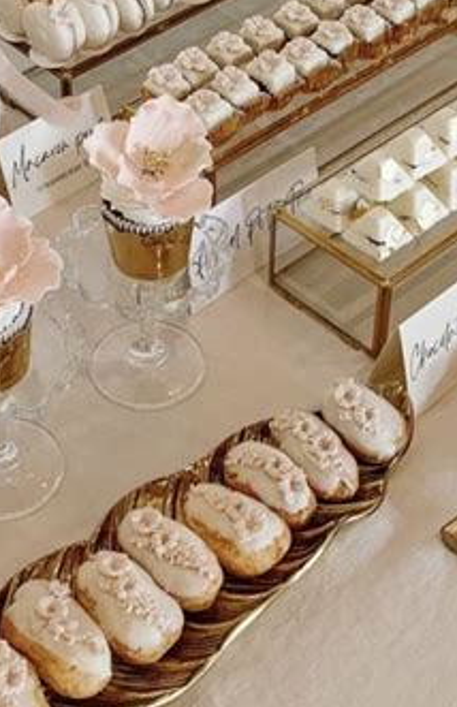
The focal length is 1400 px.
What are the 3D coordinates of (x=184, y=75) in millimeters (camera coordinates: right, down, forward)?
(-38, -242, 1209)

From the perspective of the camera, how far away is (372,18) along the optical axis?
129 centimetres

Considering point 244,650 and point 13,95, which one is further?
point 13,95

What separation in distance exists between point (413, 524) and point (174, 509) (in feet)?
0.55

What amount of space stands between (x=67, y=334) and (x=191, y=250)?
4.4 inches

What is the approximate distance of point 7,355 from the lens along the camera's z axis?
896 millimetres

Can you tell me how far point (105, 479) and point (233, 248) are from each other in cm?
23

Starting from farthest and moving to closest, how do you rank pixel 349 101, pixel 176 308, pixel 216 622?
1. pixel 349 101
2. pixel 176 308
3. pixel 216 622

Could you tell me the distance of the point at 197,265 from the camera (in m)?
1.09

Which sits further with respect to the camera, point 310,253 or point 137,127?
point 310,253

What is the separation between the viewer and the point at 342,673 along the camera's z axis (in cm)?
90

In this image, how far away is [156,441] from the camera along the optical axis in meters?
1.04

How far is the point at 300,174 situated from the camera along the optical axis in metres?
1.15

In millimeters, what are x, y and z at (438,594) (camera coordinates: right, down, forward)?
(135, 155, 941)

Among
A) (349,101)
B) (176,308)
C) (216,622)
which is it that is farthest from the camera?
(349,101)

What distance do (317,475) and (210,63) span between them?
442 millimetres

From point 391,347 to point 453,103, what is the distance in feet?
0.89

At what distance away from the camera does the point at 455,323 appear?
1055 mm

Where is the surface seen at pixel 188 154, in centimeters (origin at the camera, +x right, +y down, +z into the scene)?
(-3, -13, 94)

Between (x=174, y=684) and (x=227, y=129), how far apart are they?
50 centimetres

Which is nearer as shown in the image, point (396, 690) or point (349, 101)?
point (396, 690)

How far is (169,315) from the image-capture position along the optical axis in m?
1.08

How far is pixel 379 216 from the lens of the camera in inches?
42.7
